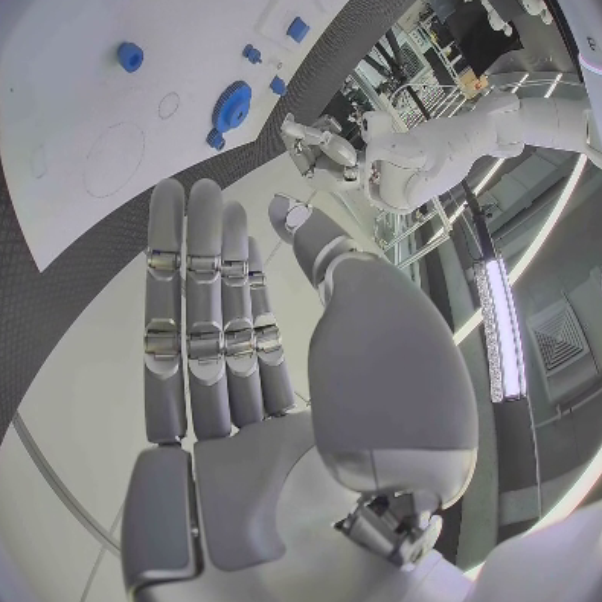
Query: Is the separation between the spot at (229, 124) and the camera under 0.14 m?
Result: No
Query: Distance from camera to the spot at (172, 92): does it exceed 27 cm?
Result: No
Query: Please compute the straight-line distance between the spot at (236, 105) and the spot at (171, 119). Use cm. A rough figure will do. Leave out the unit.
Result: 9
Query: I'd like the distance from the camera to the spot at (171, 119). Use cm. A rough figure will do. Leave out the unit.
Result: 15
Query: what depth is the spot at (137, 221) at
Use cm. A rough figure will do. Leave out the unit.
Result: 22
